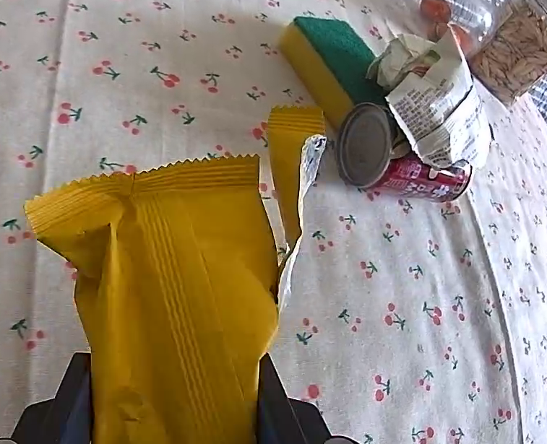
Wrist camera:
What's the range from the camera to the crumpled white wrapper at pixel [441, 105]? 22.7 cm
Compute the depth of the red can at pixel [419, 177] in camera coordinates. 24.8 cm
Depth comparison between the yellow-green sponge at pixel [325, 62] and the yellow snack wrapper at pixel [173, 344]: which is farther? The yellow-green sponge
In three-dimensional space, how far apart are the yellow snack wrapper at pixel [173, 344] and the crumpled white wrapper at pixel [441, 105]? 19.7 cm
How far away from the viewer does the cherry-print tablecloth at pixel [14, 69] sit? 19.5 cm
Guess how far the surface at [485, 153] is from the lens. 25.3 cm
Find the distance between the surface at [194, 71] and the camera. 25.1 cm
